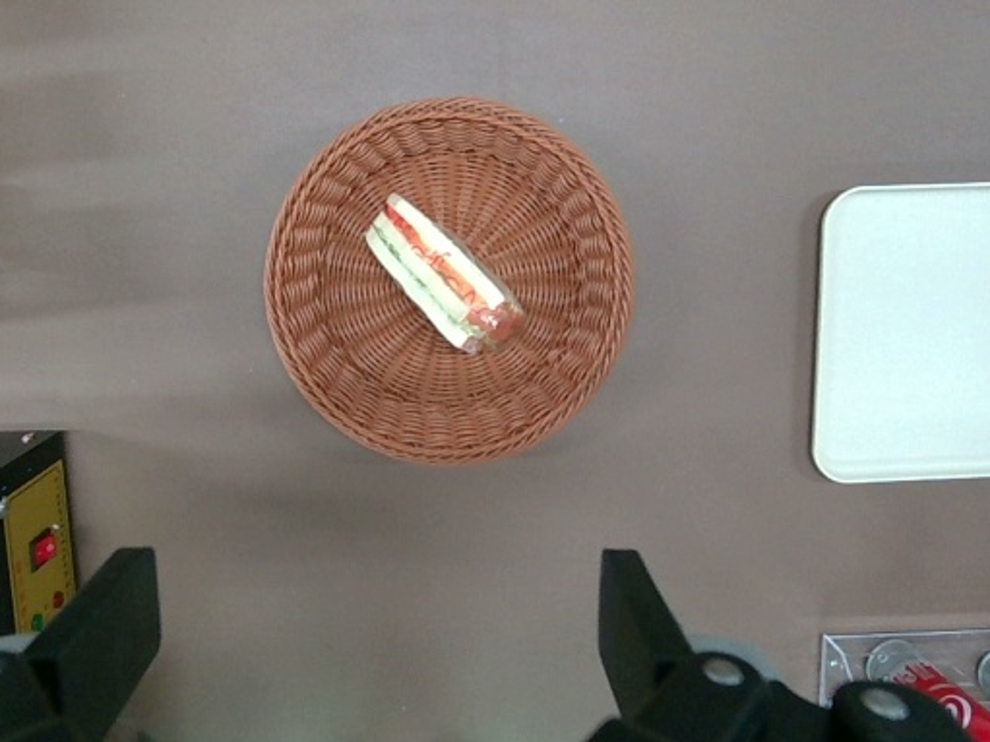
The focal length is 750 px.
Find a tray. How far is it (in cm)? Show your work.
Position in the image: (936, 279)
Edge pixels: (933, 186), (933, 477)
Span in pixels = 477 - 186 = 291 px
Actual span ≈ 25.1 cm
Distance from the camera = focal length × actual span / span in pixels = 750 × 25.1 / 291 = 64.7 cm
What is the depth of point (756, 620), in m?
0.68
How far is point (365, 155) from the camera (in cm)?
57.0
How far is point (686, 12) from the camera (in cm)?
59.3
